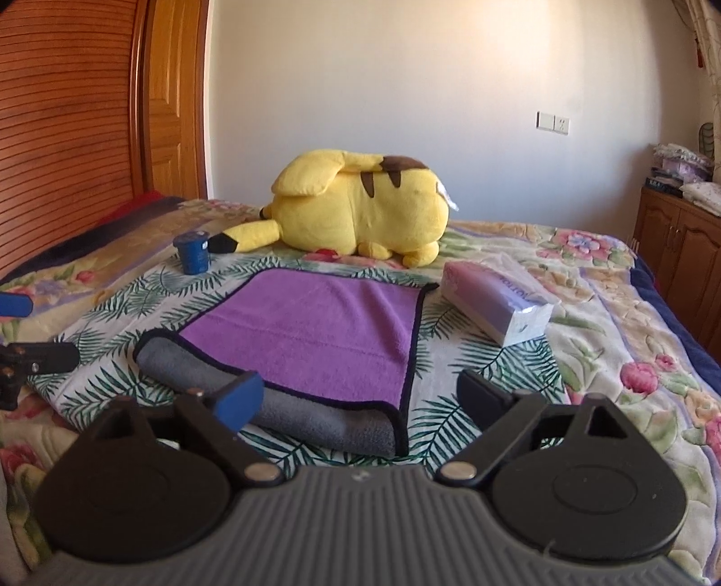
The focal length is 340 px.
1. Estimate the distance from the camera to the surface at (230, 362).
I'd estimate 339 mm.
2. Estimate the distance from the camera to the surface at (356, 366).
I'd estimate 348 mm.
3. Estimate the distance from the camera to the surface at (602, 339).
I'd estimate 434 mm.
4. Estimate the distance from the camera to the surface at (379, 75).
I'd estimate 1383 mm.
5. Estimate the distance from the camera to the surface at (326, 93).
I'd estimate 1480 mm.
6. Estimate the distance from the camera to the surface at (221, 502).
I'd estimate 45 mm.
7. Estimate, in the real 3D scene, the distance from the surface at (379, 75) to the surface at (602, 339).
The distance is about 1524 mm.
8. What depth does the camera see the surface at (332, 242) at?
677 mm or so.
